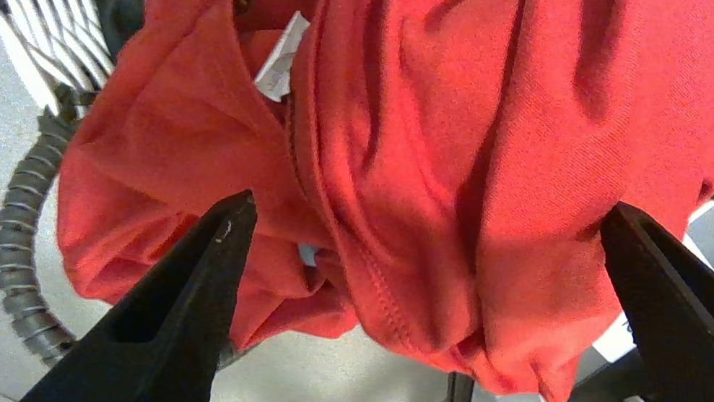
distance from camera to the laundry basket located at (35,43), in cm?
20 centimeters.

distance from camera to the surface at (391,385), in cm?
69 centimeters.

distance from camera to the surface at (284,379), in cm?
69 centimeters.

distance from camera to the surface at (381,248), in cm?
15 centimeters.

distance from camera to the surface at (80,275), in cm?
18 centimeters.

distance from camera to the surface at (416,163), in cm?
14 centimeters.

